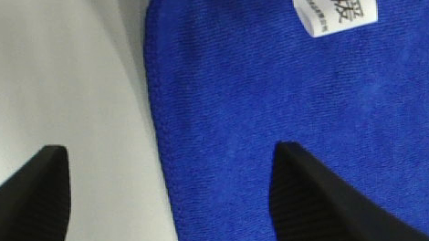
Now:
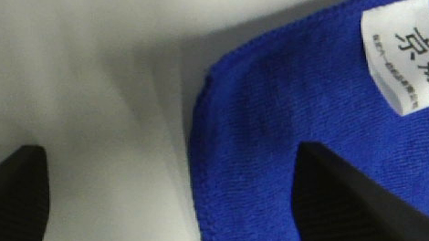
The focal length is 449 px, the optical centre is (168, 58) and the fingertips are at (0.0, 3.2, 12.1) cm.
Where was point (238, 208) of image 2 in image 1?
[186, 114]
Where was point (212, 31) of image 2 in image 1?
out of view
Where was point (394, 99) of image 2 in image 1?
[309, 24]
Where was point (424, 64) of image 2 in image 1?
out of view
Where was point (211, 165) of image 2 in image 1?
[163, 74]
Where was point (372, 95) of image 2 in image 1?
[300, 28]
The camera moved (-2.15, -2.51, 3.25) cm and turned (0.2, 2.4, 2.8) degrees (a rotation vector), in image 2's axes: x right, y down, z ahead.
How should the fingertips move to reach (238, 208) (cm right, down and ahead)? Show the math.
Same point in image 1: (186, 114)
Lens distortion: small
With the camera's turn undone = (186, 114) rotated by (-0.2, -2.4, -2.8) degrees = (170, 115)
Shift in y = 115 - 208 = -93 px
Pixels from centre = 115 - 58 = 57 px
Depth = (focal length * move down - pixels from centre * move ahead) / shift = (449 * (-2.51) - 57 * 3.25) / (-93) = (-1126.99 - 185.25) / (-93) = -1312.24 / (-93) = 14.1 cm
Right of the camera = (x - centre x) * depth / focal length = (238 - 168) * 14.1 / 449 = 2.2 cm
Down from the camera = (y - centre y) * depth / focal length = (208 - 58) * 14.1 / 449 = 4.7 cm
From the fingertips = (right, down, depth) - fingertips = (2.2, 4.7, 14.1) - (0.0, 3.2, 12.1) = (2.2, 1.5, 2.0) cm
Between the fingers? no
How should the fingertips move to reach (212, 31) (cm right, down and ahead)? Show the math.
Same point in image 1: out of view, so can't triangulate
Estimated depth ~ 12.6 cm
Right of the camera = (x - centre x) * depth / focal length = (212 - 168) * 12.6 / 449 = 1.2 cm
Down from the camera = (y - centre y) * depth / focal length = (31 - 58) * 12.6 / 449 = -0.8 cm
From the fingertips = (right, down, depth) - fingertips = (1.2, -0.8, 12.6) - (0.0, 3.2, 12.1) = (1.2, -4.0, 0.5) cm
Between the fingers? no
